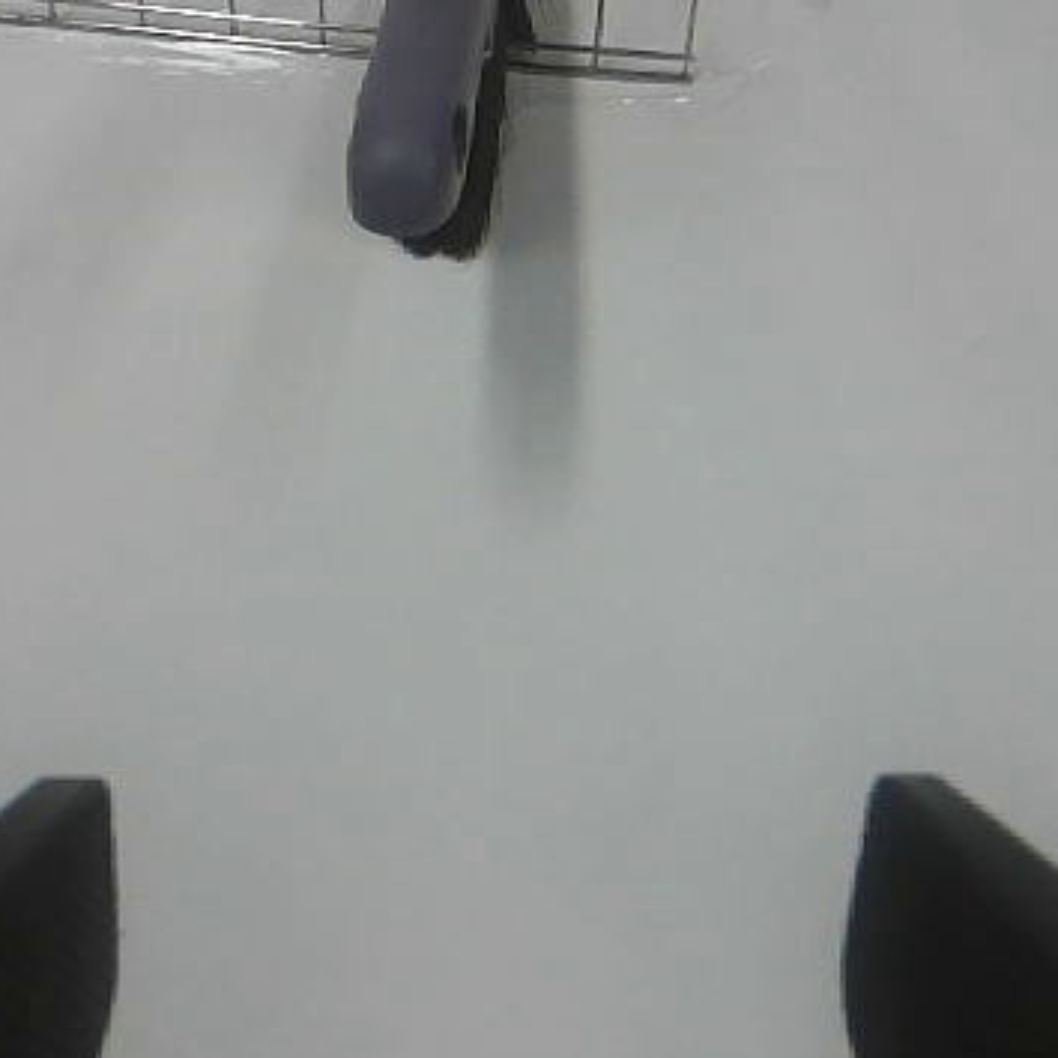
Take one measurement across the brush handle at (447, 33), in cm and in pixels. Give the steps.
Actual span ≈ 2.7 cm
Edges: (380, 21), (485, 41)
Span in the image = √((485 − 380)² + (41 − 21)²) = 107 px
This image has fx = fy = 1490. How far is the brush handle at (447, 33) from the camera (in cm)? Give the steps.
Distance from the camera = focal length × actual span ÷ span in the image = 1490 × 2.7 ÷ 107 = 37.6 cm
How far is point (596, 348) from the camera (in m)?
0.50
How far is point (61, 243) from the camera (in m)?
0.52
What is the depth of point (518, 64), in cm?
60.3
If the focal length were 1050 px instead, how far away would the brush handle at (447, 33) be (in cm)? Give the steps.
Distance from the camera = focal length × actual span ÷ span in the image = 1050 × 2.7 ÷ 107 = 26.5 cm
